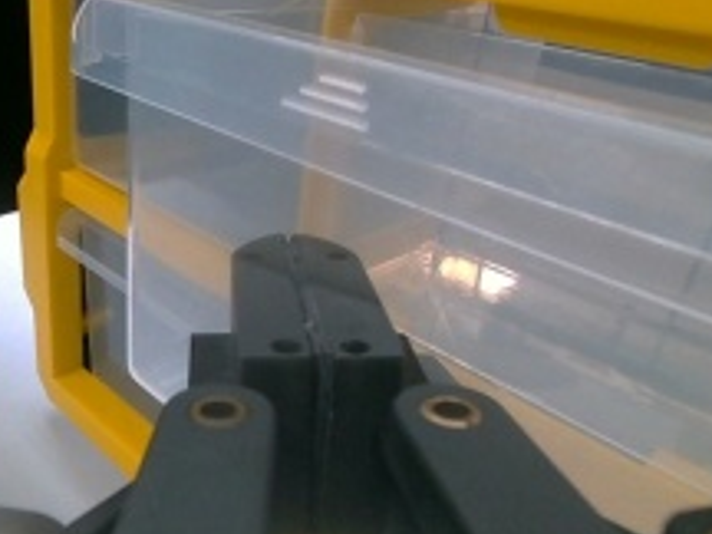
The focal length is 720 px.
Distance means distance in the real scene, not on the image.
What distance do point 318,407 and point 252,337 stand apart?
0.039 ft

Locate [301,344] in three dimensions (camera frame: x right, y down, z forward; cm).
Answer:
(-0.7, 1.0, 9.1)

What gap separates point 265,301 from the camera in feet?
0.352

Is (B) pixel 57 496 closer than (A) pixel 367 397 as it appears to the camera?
No

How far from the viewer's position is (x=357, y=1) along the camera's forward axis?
0.542ft

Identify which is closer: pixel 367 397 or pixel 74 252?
pixel 367 397

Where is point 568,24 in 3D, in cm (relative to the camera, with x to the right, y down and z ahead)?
(3.8, -4.4, 13.9)

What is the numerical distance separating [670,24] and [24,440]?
10.99 inches

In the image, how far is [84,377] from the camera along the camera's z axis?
29.8 centimetres

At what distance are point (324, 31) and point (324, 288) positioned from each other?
0.266 ft

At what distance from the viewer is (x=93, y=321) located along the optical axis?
0.285 m

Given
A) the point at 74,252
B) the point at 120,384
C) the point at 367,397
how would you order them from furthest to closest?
the point at 120,384, the point at 74,252, the point at 367,397

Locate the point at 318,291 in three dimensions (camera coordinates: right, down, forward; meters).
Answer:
(-0.006, 0.004, 0.109)

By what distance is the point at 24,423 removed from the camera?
0.989 feet

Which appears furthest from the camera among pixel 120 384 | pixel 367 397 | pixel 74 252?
pixel 120 384

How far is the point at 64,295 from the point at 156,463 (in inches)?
9.42

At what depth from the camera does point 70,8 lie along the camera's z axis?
9.26 inches

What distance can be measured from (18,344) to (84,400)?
93mm

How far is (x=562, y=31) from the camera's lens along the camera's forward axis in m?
0.140

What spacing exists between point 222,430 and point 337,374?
0.019 m

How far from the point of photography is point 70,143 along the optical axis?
0.837ft

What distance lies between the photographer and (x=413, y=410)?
7.9 centimetres
